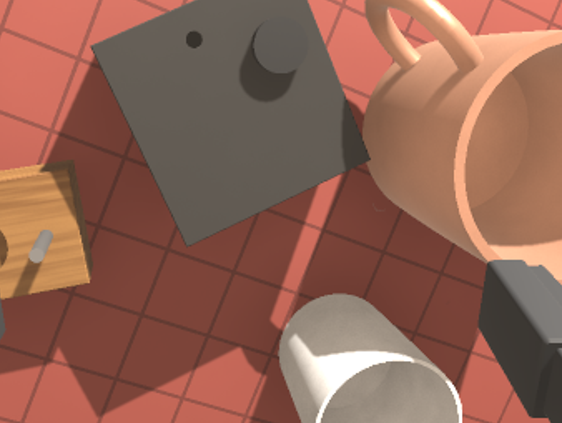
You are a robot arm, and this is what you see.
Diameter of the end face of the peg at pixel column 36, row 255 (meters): 0.006 m
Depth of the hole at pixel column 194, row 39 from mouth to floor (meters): 0.004 m
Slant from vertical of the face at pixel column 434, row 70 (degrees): 1 deg
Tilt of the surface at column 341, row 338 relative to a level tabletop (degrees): 88 deg
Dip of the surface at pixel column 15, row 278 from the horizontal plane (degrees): 0 deg
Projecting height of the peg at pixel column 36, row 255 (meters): 0.027 m
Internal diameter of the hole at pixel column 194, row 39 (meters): 0.007 m
